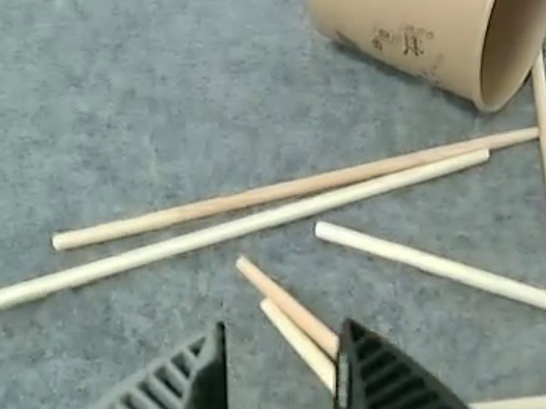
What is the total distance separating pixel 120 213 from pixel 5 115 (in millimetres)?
71

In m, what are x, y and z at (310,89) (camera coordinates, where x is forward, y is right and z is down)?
(0.276, 0.015, -0.045)

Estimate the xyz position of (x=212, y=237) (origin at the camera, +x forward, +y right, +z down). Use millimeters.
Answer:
(231, -20, 11)

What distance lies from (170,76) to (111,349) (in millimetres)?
120

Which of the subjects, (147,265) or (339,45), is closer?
(147,265)

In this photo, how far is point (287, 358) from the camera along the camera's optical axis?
0.205 metres

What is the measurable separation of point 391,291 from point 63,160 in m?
0.127

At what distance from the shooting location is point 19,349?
0.211 meters

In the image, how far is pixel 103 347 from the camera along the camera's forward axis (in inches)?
8.26

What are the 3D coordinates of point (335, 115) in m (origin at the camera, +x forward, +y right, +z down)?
(0.266, 0.024, -0.033)

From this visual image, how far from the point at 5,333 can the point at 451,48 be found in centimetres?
17.3

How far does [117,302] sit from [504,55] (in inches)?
7.01

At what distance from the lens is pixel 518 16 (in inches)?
11.13

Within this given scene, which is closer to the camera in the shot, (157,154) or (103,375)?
(103,375)

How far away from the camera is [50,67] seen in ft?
0.953

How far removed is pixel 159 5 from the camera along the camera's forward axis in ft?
1.025

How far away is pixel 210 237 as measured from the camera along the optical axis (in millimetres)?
231

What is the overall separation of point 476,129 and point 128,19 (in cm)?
15.4

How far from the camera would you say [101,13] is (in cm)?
31.0

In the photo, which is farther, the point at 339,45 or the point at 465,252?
the point at 339,45

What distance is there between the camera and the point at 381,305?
8.46 inches
